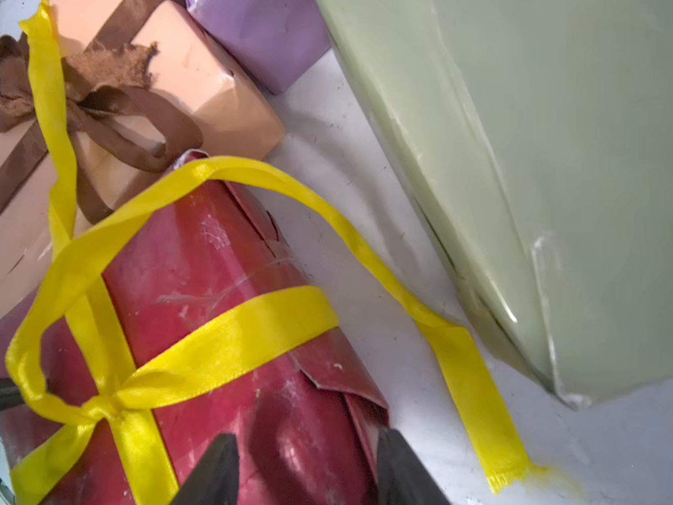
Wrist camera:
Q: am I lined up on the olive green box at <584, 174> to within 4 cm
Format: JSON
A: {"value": false}
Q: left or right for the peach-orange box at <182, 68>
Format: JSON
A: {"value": "left"}
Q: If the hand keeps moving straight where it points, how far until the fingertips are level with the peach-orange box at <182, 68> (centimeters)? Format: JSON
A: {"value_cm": 9.9}
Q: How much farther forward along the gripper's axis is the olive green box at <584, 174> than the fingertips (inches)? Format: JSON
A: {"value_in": 1.1}
